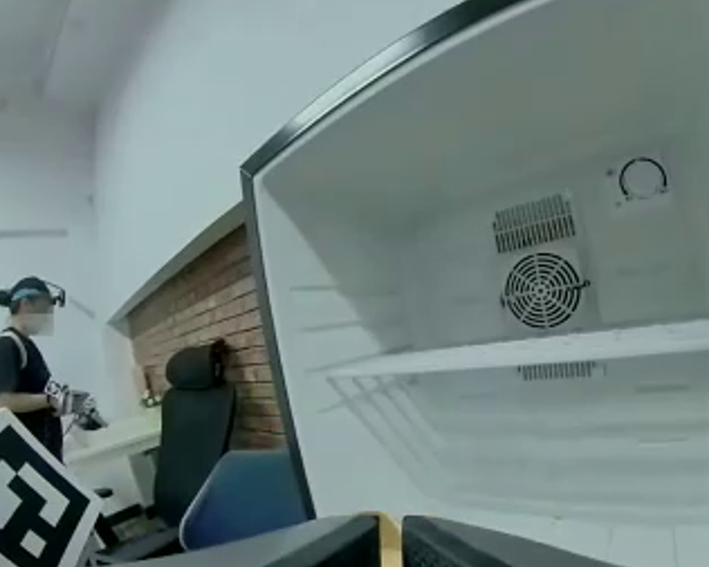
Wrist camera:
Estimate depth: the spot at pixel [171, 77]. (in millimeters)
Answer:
About 1315 mm.
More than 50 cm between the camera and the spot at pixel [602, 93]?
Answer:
No.
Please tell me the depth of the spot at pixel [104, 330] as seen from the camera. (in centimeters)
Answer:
About 228.8 cm.
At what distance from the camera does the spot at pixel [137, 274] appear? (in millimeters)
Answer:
About 1584 mm.
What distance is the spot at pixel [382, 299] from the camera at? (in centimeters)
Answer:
About 43.7 cm.
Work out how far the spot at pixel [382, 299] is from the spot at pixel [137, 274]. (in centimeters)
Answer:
About 159.7 cm.
